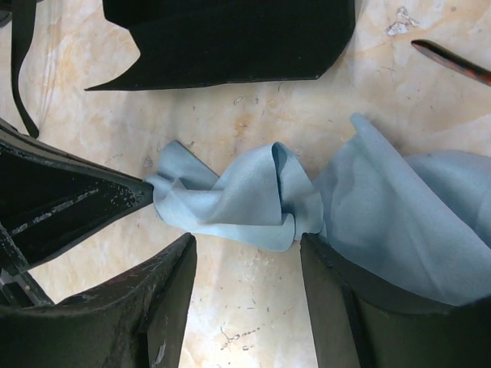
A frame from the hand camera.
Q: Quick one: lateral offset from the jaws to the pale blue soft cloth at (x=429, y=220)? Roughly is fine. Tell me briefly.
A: For the pale blue soft cloth at (x=429, y=220): 6 centimeters right.
